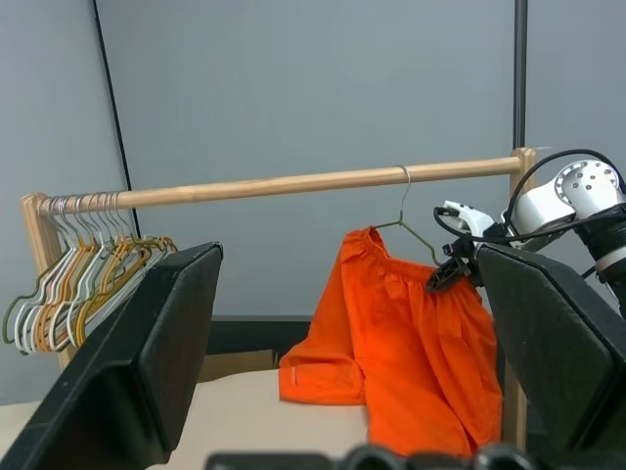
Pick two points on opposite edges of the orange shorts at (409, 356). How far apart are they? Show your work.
True size ≈ 33.7 cm
Edges: (317, 308), (501, 404)
Size in the image = √((501 − 317)² + (404 − 308)²) = 208 px
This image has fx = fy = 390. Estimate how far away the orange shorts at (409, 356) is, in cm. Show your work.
Depth = focal length × true size / size in the image = 390 × 33.7 / 208 = 63.2 cm
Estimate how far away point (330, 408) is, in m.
0.549
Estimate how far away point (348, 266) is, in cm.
68.4
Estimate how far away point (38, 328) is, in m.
0.509
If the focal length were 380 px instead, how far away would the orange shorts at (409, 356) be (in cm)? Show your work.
Depth = focal length × true size / size in the image = 380 × 33.7 / 208 = 61.6 cm
